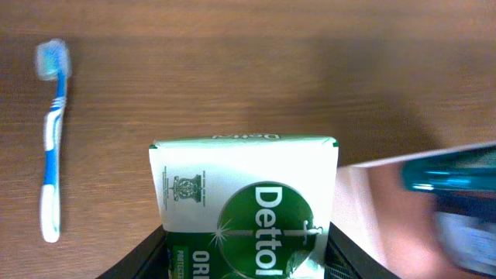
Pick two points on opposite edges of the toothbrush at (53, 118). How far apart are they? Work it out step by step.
True size ≈ 19.2 cm
Opposite edges: (53, 39), (53, 242)
Apparent size = 242 - 39 = 203 px
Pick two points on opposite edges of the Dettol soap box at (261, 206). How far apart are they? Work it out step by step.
True size ≈ 5.0 cm
Opposite edges: (158, 206), (332, 206)
Apparent size = 332 - 158 = 174 px
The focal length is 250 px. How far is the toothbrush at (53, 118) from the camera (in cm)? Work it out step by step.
Depth = focal length * true size / apparent size = 250 * 19.2 / 203 = 23.6 cm
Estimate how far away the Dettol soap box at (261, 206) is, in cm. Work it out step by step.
Depth = focal length * true size / apparent size = 250 * 5.0 / 174 = 7.2 cm
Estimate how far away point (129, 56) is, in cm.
26.9
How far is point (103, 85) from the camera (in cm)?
25.8
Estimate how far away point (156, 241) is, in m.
0.073
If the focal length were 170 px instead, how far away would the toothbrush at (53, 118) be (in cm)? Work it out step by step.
Depth = focal length * true size / apparent size = 170 * 19.2 / 203 = 16.1 cm
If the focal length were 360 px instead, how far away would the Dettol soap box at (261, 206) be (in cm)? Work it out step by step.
Depth = focal length * true size / apparent size = 360 * 5.0 / 174 = 10.3 cm
